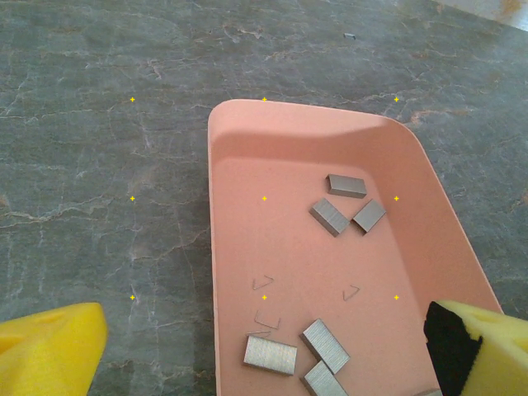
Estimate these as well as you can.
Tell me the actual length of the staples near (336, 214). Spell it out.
two centimetres
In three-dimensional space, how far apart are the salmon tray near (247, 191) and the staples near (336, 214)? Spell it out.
six centimetres
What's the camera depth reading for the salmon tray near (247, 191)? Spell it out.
twenty centimetres
